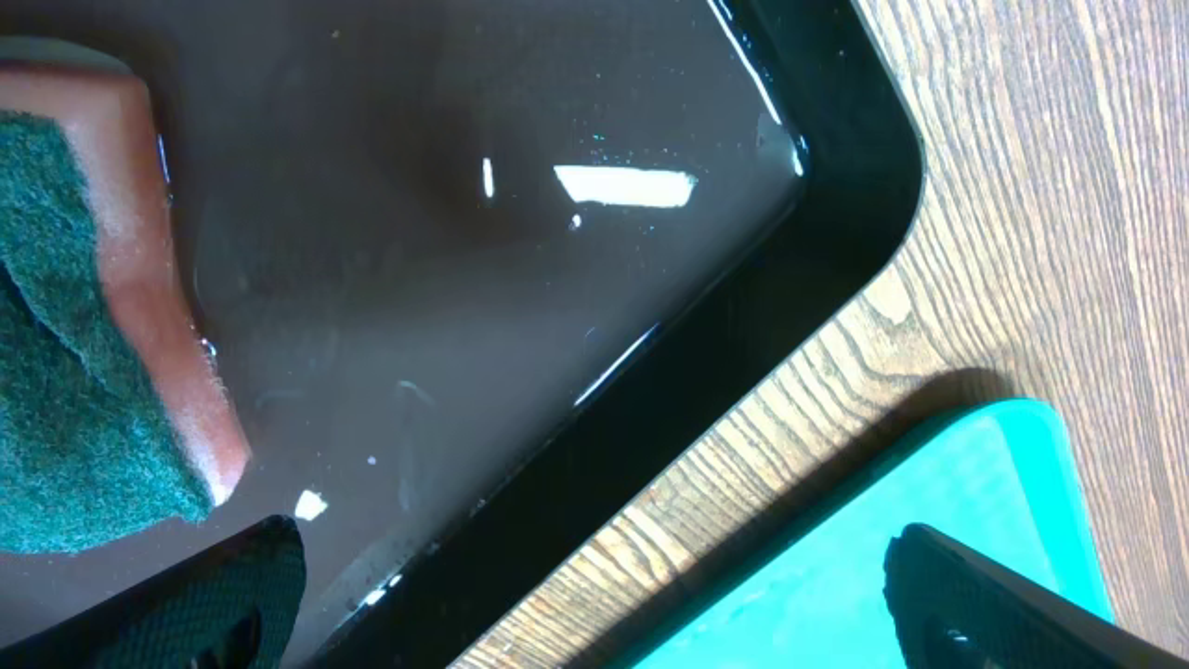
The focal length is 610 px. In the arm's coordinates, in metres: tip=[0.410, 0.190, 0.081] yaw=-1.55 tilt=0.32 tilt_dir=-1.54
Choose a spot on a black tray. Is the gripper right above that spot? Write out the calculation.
Black tray: at (556, 242)
Where the gripper would land: (497, 330)
Offset right in the image ≈ 0.016 m
Offset up in the image ≈ 0.024 m
Image right, in the arm's axes = (cos(yaw), sin(yaw)) = (cos(-1.55), sin(-1.55)) = (0.021, -1.000)
Image up, in the arm's axes = (-sin(yaw), cos(yaw)) = (1.000, 0.021)
Move = offset right × image right + offset up × image up = 0.016 × (0.021, -1.000) + 0.024 × (1.000, 0.021) = (0.024, -0.015) m
Goal = tip + move = (0.410, 0.190) + (0.024, -0.015) = (0.434, 0.175) m
Distance to move = √(0.024² + (-0.015)²) = 0.028 m
Lined up (within 0.02 m)? 0.028 ≥ 0.02, so no
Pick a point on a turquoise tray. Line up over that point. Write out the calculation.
Turquoise tray: at (985, 487)
Where the gripper would land: (497, 330)
Offset right in the image ≈ 0.219 m
Offset up in the image ≈ -0.112 m
Image right, in the arm's axes = (cos(yaw), sin(yaw)) = (cos(-1.55), sin(-1.55)) = (0.021, -1.000)
Image up, in the arm's axes = (-sin(yaw), cos(yaw)) = (1.000, 0.021)
Move = offset right × image right + offset up × image up = 0.219 × (0.021, -1.000) + (-0.112) × (1.000, 0.021) = (-0.107, -0.221) m
Goal = tip + move = (0.410, 0.190) + (-0.107, -0.221) = (0.303, -0.031) m
Distance to move = √((-0.107)² + (-0.221)²) = 0.246 m
Already lined up (within 0.02 m)? 0.246 ≥ 0.02, so no
